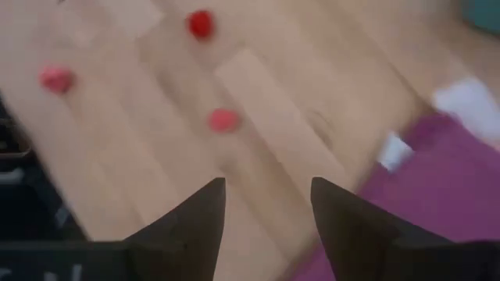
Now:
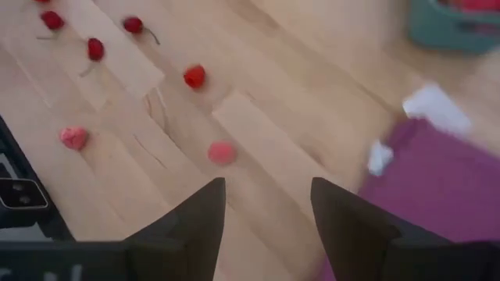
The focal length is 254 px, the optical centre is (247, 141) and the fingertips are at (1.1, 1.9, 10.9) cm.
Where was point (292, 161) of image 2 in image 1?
[299, 140]
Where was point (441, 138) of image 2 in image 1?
[467, 142]
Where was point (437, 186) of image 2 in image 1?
[448, 191]
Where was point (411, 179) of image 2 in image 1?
[423, 180]
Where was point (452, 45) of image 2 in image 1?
out of view
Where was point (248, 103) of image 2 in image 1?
[258, 65]
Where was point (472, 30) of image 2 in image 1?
out of view
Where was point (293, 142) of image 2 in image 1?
[302, 117]
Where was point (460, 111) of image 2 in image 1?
[498, 115]
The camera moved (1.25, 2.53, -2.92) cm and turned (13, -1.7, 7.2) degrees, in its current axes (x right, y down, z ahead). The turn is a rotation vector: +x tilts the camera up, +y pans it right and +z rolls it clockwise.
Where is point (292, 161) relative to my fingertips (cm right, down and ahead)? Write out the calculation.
In image 1: (299, 140)
Lens distortion: small
Without the rotation = (299, 140) rotated by (-13, 1.7, -7.2) degrees = (311, 191)
Shift in y = 191 - 161 = 30 px
Pixels from centre = 191 - 141 = 50 px
Depth = (focal length × move down - pixels from centre × move ahead) / shift = (254 × 2.53 - 50 × (-2.92)) / 30 = (642.62 - (-146)) / 30 = 788.62 / 30 = 26.3 cm
Right of the camera = (x - centre x) × depth / focal length = (292 - 247) × 26.3 / 254 = 4.7 cm
Down from the camera = (y - centre y) × depth / focal length = (161 - 141) × 26.3 / 254 = 2.1 cm
Offset = (right, down, depth) - fingertips = (4.7, 2.1, 26.3) - (1.1, 1.9, 10.9) = (3.6, 0.2, 15.4) cm
Between the fingers? no
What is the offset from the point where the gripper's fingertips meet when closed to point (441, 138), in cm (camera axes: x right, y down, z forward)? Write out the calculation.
In image 1: (467, 142)
Lens distortion: small
Without the rotation = (467, 142) rotated by (-13, 1.7, -7.2) degrees = (486, 172)
Shift in x = 486 - 441 = 45 px
Pixels from centre = 486 - 247 = 239 px
Depth = (focal length × move right - pixels from centre × move ahead) / shift = (254 × 1.25 - 239 × (-2.92)) / 45 = (317.5 - (-697.88)) / 45 = 1015.38 / 45 = 22.6 cm
Right of the camera ≈ 17.5 cm
Down from the camera ≈ -0.3 cm
Offset = (right, down, depth) - fingertips = (17.5, -0.3, 22.6) - (1.1, 1.9, 10.9) = (16.4, -2.2, 11.7) cm
Between the fingers? no
